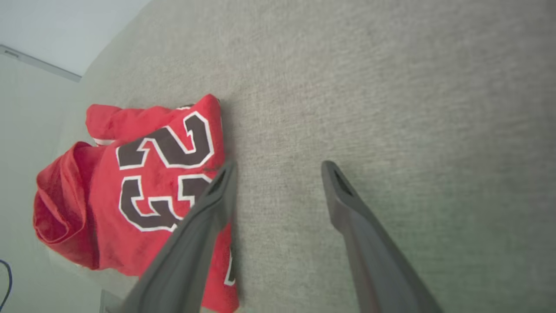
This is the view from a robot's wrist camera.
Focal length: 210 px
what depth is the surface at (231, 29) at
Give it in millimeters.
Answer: 191 mm
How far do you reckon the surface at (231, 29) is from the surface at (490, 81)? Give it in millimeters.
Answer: 187 mm
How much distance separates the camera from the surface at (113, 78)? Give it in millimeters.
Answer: 340 mm
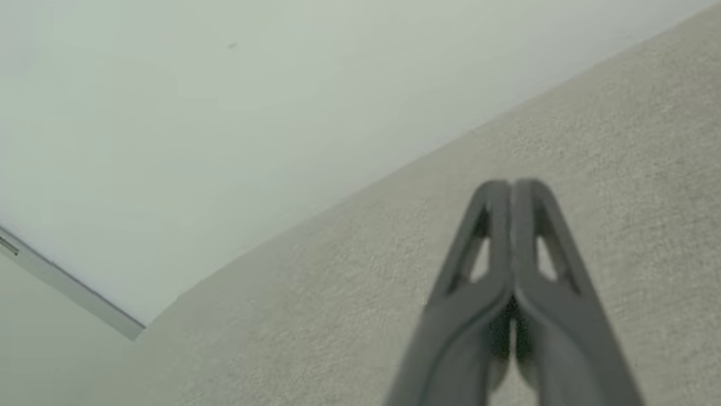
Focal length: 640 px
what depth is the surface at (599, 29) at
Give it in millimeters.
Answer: 604 mm
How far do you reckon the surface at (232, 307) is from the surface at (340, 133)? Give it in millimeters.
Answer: 266 mm
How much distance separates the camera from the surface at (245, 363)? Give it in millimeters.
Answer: 504 mm
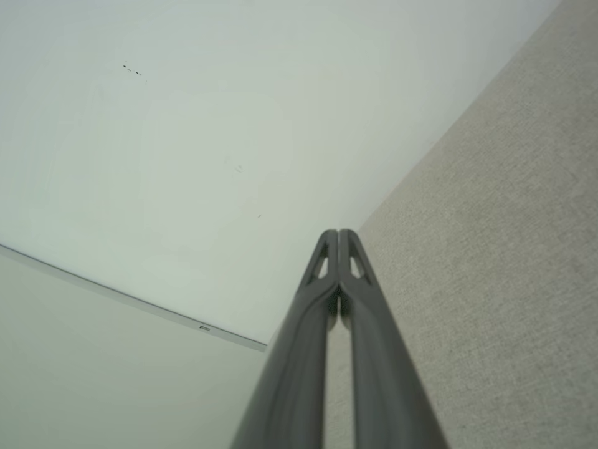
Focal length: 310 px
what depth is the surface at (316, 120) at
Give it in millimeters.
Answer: 604 mm
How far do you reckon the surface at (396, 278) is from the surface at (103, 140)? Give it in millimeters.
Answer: 735 mm
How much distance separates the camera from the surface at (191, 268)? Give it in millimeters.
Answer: 975 mm
